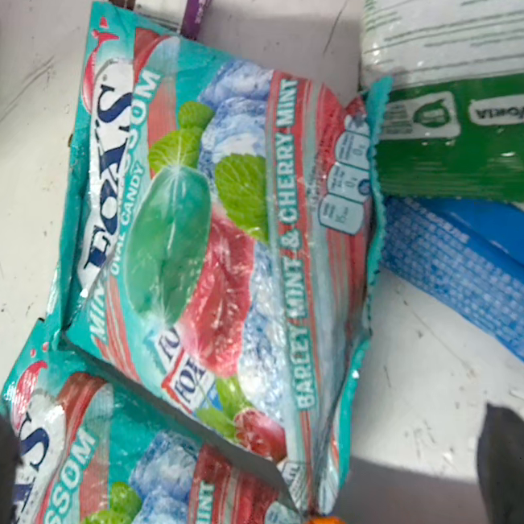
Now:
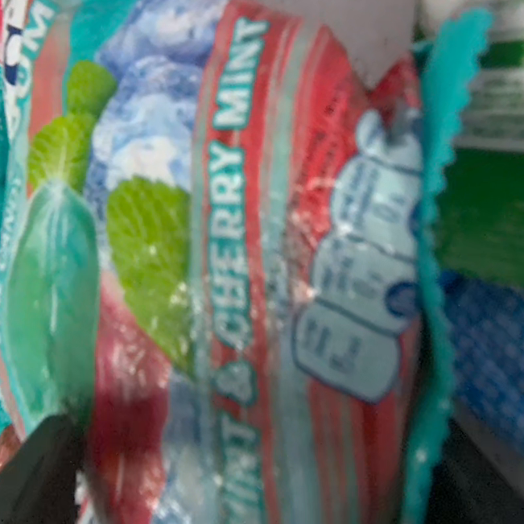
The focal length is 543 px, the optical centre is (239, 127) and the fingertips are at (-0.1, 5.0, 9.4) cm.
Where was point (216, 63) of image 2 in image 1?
[273, 99]
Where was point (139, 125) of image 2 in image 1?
[232, 129]
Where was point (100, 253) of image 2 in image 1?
[211, 195]
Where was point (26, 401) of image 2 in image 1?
[134, 307]
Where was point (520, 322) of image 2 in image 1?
[411, 217]
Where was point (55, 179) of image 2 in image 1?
[174, 164]
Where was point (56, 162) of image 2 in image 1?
[174, 154]
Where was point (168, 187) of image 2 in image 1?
[252, 156]
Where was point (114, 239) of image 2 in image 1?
[220, 186]
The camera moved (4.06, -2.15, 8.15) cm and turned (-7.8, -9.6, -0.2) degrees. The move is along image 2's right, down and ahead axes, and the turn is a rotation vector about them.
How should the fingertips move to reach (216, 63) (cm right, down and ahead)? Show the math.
Match in image 1: (273, 99)
Lens distortion: small
With the camera's turn undone = (273, 99) rotated by (7.8, 9.6, 0.2) degrees = (368, 22)
Disparity in x = 368 - 216 = 152 px
Pixels from centre = 368 - 239 = 129 px
Depth = (focal length × move right - pixels from centre × move ahead) / disparity = (543 × 4.06 - 129 × 8.15) / 152 = (2204.58 - 1051.35) / 152 = 1153.23 / 152 = 7.6 cm
Right of the camera = (x - centre x) × depth / focal length = (216 - 239) × 7.6 / 543 = -0.3 cm
Down from the camera = (y - centre y) × depth / focal length = (63 - 127) × 7.6 / 543 = -0.9 cm
From the fingertips = (right, down, depth) - fingertips = (-0.3, -0.9, 7.6) - (-0.1, 5.0, 9.4) = (-0.2, -5.9, -1.8) cm
Is that point where the fingertips would close? no
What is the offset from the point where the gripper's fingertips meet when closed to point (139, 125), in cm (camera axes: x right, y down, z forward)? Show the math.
Match in image 1: (232, 129)
Lens distortion: small
With the camera's turn undone = (232, 129) rotated by (7.8, 9.6, 0.2) degrees = (324, 54)
Disparity in x = 324 - 139 = 185 px
Pixels from centre = 324 - 239 = 85 px
Depth = (focal length × move right - pixels from centre × move ahead) / disparity = (543 × 4.06 - 85 × 8.15) / 185 = (2204.58 - 692.75) / 185 = 1511.83 / 185 = 8.2 cm
Right of the camera = (x - centre x) × depth / focal length = (139 - 239) × 8.2 / 543 = -1.5 cm
Down from the camera = (y - centre y) × depth / focal length = (125 - 127) × 8.2 / 543 = 0.0 cm
From the fingertips = (right, down, depth) - fingertips = (-1.5, 0.0, 8.2) - (-0.1, 5.0, 9.4) = (-1.4, -5.0, -1.2) cm
Is that point where the fingertips would close? no
